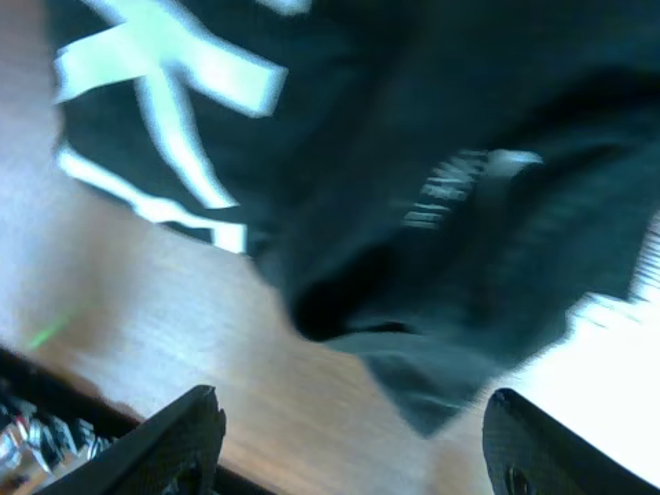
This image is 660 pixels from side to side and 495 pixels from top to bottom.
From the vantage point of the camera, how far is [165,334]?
332mm

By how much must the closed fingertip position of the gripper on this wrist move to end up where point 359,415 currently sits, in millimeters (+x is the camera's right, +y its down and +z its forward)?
(15, 76, 196)

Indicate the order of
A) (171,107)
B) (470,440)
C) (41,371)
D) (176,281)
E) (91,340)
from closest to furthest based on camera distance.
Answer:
(171,107), (470,440), (176,281), (91,340), (41,371)

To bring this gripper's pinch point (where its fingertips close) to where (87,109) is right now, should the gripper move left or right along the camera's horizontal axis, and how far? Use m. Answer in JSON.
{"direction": "left", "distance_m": 0.089}

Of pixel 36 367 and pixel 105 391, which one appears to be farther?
pixel 36 367

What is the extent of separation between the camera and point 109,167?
0.17 meters

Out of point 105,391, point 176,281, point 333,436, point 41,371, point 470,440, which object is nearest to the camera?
point 470,440

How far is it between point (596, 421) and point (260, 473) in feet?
0.95

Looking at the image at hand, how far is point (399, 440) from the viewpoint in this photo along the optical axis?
11.36 inches

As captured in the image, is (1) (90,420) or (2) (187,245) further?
(1) (90,420)

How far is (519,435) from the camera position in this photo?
76 mm

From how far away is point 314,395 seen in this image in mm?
298

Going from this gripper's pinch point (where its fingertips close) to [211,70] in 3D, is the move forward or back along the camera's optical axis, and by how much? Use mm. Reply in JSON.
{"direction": "forward", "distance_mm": 33}

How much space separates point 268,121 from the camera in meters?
0.13

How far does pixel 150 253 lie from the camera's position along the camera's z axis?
28.5 cm

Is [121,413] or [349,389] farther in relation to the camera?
[121,413]

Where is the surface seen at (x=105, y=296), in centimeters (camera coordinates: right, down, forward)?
(-16.5, 3.6, 33.6)

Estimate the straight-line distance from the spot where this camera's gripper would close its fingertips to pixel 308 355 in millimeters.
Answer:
186

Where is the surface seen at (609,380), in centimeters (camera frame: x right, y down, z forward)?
(12.9, 6.1, 19.8)

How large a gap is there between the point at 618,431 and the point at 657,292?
0.09 m

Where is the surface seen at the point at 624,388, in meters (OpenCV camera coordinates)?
(0.136, 0.065, 0.197)

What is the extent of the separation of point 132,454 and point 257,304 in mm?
207

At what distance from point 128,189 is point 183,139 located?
0.04 m

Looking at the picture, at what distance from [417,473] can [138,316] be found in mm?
227

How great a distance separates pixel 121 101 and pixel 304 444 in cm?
27.8

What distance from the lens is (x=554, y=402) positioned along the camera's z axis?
218 millimetres

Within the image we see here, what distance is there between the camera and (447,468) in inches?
11.15
